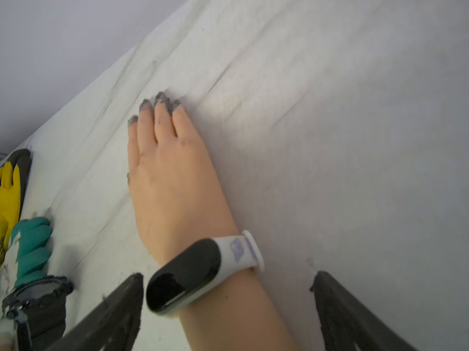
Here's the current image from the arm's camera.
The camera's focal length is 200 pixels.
* **the watch range from camera:** 9.1 cm.
* **lateral and vertical gripper move to the watch:** Left 1.7 cm / up 0.8 cm.
